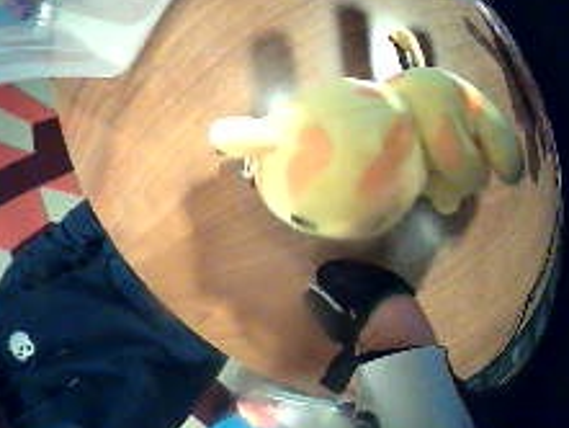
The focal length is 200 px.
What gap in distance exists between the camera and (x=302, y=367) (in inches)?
6.60

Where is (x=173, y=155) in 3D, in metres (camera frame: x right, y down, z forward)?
(-0.068, -0.038, 0.110)

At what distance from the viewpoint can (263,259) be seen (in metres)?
0.13

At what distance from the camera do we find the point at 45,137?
0.65 m

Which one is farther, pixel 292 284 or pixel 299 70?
pixel 292 284

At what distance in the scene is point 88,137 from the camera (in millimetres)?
111

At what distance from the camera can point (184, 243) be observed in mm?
134

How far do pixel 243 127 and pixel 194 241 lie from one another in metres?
0.10

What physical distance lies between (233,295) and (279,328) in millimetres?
48

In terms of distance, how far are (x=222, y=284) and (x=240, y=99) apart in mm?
128

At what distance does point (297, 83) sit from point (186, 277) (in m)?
0.16

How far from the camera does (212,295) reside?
149 mm

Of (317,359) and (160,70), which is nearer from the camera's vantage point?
(160,70)

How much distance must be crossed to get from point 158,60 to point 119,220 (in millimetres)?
138

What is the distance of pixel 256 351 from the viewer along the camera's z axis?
16.9cm

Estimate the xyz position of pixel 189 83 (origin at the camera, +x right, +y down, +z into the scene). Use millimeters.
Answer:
(-49, -76, 93)

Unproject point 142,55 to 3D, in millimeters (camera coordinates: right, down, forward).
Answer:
(-83, -108, 86)

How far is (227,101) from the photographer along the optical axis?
0.313 ft

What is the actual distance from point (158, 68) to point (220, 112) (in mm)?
54

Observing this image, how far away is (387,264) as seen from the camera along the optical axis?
0.387 ft
